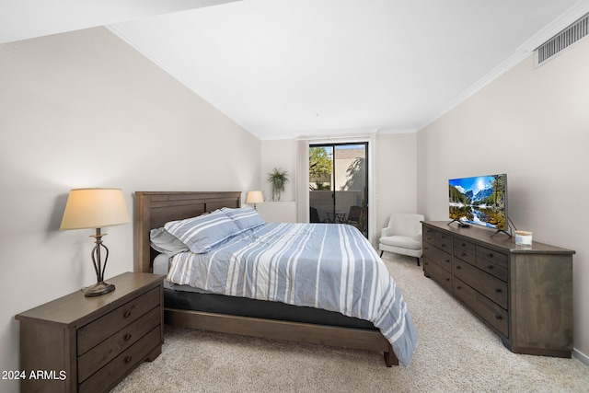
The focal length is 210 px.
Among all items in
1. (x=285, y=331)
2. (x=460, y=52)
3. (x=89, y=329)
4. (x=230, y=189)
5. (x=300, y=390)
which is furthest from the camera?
(x=230, y=189)

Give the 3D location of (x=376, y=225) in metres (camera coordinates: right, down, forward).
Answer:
(1.84, 0.66, 4.78)

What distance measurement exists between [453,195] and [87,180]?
3910 millimetres

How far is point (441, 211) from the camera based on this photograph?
364 cm

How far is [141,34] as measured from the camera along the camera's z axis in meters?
1.85

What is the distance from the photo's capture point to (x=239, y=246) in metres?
2.07

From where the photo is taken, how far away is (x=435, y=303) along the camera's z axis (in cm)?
248

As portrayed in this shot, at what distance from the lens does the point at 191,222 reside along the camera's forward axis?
2104mm

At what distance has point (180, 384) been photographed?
1452mm

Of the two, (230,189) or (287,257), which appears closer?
(287,257)

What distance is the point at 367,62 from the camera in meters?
2.28

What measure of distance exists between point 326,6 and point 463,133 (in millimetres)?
2688

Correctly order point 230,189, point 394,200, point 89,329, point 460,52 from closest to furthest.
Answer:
point 89,329 < point 460,52 < point 230,189 < point 394,200

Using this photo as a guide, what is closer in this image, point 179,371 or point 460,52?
point 179,371

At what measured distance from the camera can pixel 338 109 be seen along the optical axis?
3564 millimetres

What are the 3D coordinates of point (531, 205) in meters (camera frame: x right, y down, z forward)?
(2.26, 0.09, 2.04)

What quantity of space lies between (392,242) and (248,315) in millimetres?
2995

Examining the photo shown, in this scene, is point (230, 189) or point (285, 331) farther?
point (230, 189)

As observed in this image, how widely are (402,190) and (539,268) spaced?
314 cm

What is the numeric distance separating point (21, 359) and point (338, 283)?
6.27 feet

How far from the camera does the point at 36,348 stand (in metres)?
1.16

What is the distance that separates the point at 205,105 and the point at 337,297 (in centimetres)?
291

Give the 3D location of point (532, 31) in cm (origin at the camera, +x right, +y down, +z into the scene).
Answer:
(205, -142, 185)
